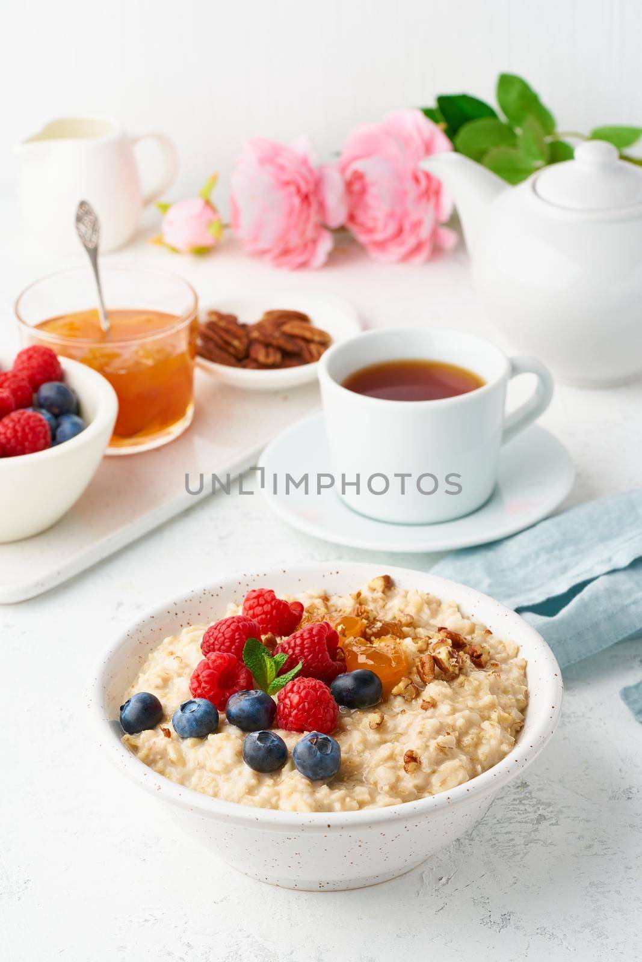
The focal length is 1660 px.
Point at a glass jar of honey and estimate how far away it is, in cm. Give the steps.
Location: (127, 344)
Opposite edges: (59, 272), (191, 419)
Size in the image = √((191 - 59)² + (419 - 272)²) = 198 px
Actual size ≈ 10.5 cm
Distance = focal length × actual size / size in the image = 1660 × 10.5 / 198 = 88.0 cm
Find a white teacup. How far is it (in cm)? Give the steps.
Location: (423, 433)
Opposite edges: (332, 462), (550, 375)
Size in the image = √((550 - 332)² + (462 - 375)²) = 235 px
Actual size ≈ 11.1 cm
Distance = focal length × actual size / size in the image = 1660 × 11.1 / 235 = 78.4 cm
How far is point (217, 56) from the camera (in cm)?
120.5
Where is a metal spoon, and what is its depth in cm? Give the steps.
Location: (91, 249)
Opposite edges: (83, 200), (106, 333)
Size in the image = √((106 - 83)² + (333 - 200)²) = 135 px
Actual size ≈ 7.2 cm
Distance = focal length × actual size / size in the image = 1660 × 7.2 / 135 = 88.5 cm
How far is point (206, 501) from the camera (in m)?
0.840
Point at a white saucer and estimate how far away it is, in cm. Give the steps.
Location: (496, 520)
Opposite edges: (265, 492), (565, 495)
Size in the image = √((565 - 265)² + (495 - 492)²) = 300 px
Actual size ≈ 14.6 cm
Distance = focal length × actual size / size in the image = 1660 × 14.6 / 300 = 80.8 cm
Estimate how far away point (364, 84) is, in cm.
120.2
